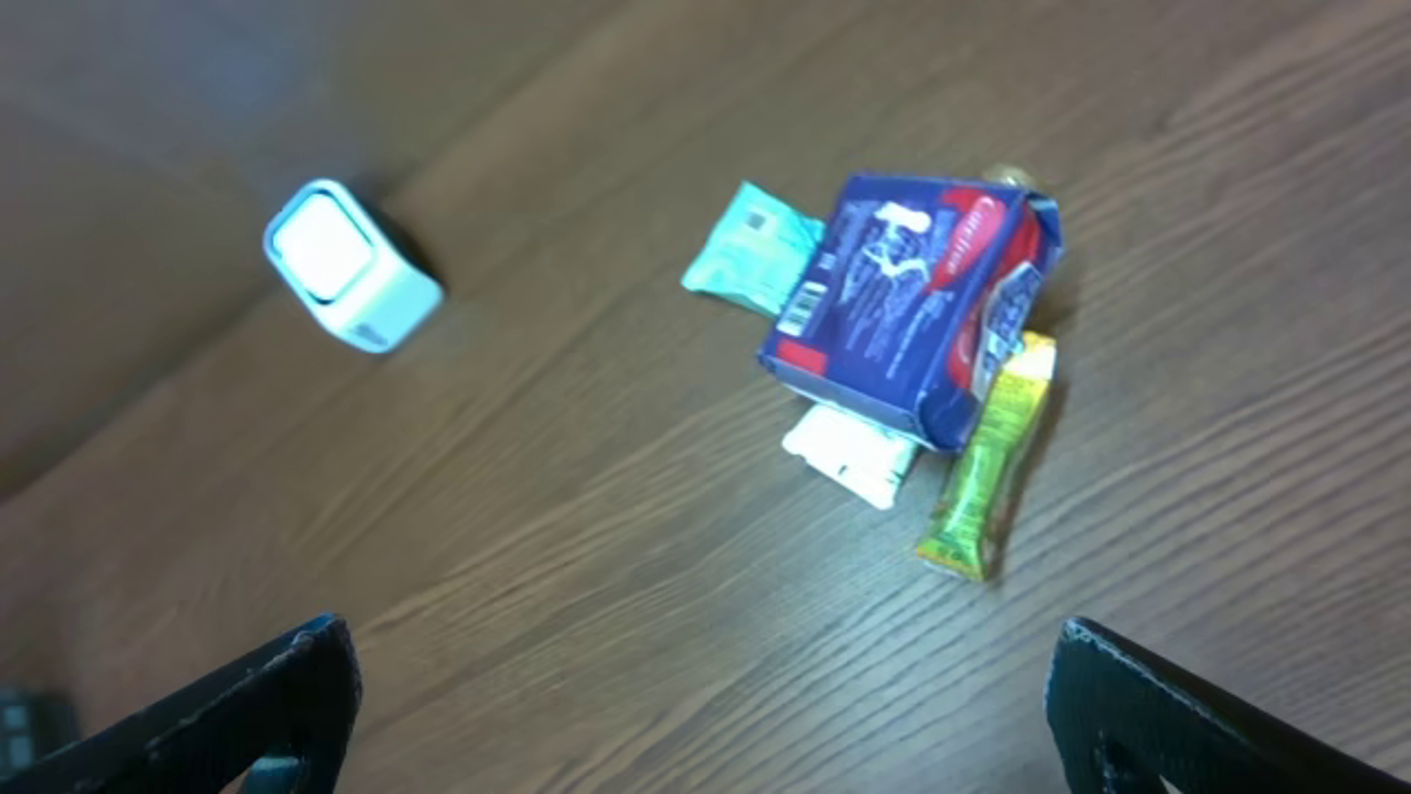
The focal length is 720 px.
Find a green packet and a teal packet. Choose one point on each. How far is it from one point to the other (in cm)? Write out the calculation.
Green packet: at (957, 548), depth ≈ 36.1 cm
Teal packet: at (752, 261), depth ≈ 49.7 cm
Difference in the image plane ≈ 19.4 cm
Depth difference = 49.7 - 36.1 = 13.6 cm
Distance = √(difference in the image plane² + depth difference²) = √(19.4² + 13.6²) = 23.7 cm
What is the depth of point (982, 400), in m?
0.363
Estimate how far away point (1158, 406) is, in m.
0.394
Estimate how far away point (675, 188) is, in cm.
56.7
